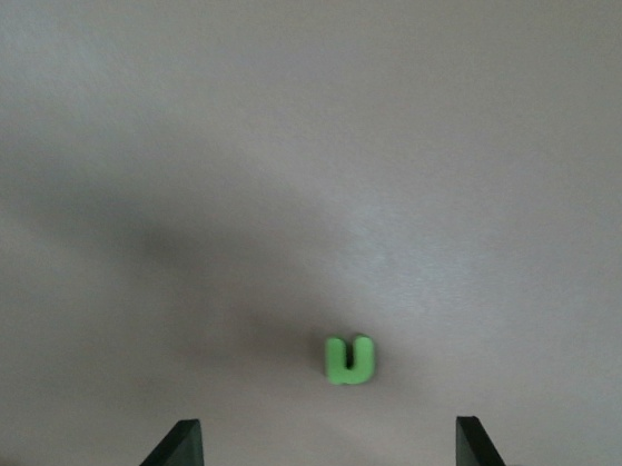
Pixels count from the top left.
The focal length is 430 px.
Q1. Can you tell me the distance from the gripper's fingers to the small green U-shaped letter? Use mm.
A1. It's 59 millimeters.

